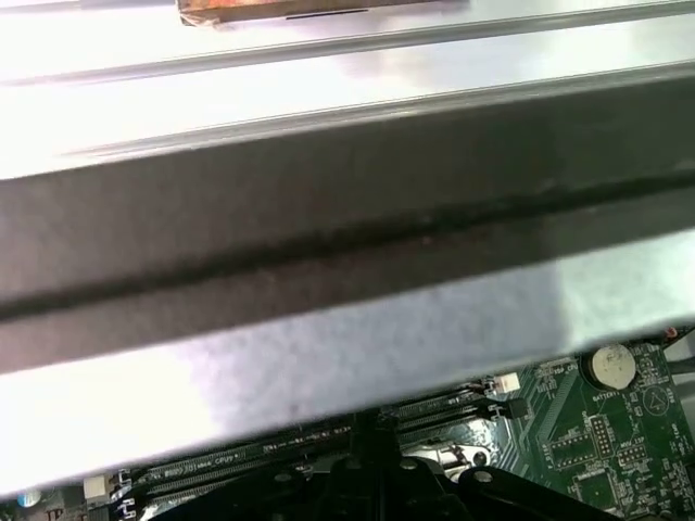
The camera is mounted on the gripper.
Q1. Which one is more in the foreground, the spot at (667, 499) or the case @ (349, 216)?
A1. case @ (349, 216)

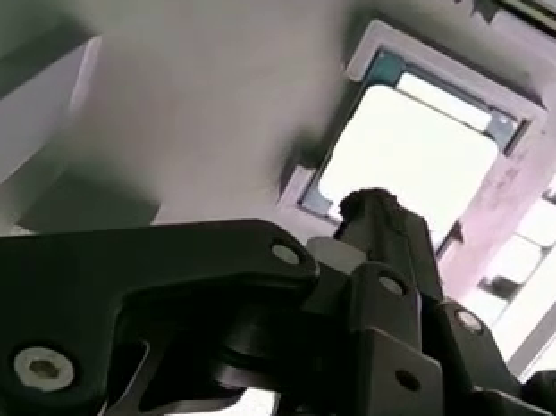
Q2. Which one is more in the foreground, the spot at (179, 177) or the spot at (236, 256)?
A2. spot at (236, 256)

